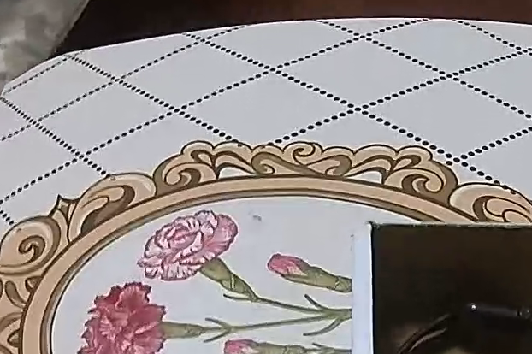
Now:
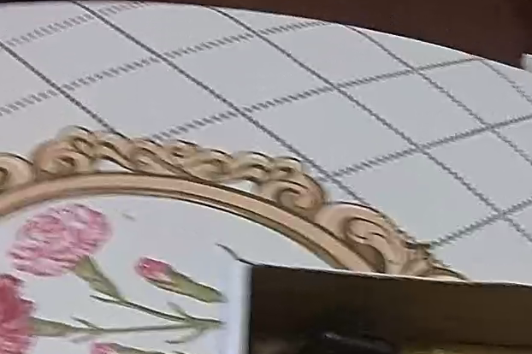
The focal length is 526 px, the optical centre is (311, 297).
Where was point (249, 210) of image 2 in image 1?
[378, 199]
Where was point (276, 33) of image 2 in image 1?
[381, 34]
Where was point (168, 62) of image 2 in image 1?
[280, 73]
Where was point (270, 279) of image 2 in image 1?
[398, 242]
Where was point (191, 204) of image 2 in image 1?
[318, 199]
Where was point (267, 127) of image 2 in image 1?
[387, 121]
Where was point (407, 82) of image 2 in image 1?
[520, 63]
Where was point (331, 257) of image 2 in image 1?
hidden
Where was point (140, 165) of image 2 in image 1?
[264, 168]
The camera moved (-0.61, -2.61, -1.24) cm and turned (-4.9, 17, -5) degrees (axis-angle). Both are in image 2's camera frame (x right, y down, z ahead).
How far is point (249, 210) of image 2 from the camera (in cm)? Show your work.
In image 1: (378, 199)
Lens distortion: small
With the camera's turn undone = (378, 199) rotated by (4.9, -17, 5) degrees = (231, 150)
Shift in y = 150 - 210 = -60 px
Pixels from centre = 150 - 297 = -147 px
Depth = (focal length * move down - pixels from centre * move ahead) / shift = (526 * (-2.61) - (-147) * (-1.24)) / (-60) = (-1372.86 - 182.28) / (-60) = -1555.14 / (-60) = 25.9 cm
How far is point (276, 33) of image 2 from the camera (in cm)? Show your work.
In image 1: (381, 34)
Lens distortion: too large to triangulate
Estimated depth ~ 31.1 cm
